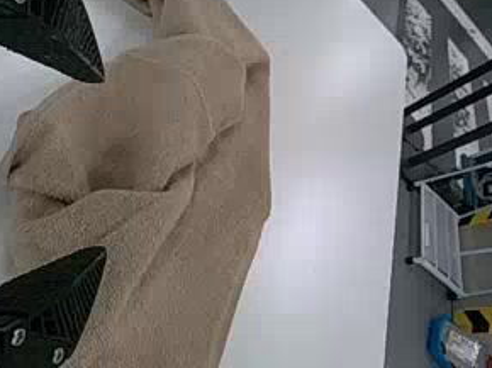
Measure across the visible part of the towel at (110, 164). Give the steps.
True size ≈ 24.9 cm
Edges: (0, 164), (268, 164)
Apparent size = 268 - 0 = 268 px
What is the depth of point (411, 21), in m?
3.554
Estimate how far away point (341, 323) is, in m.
0.409
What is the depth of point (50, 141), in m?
0.264
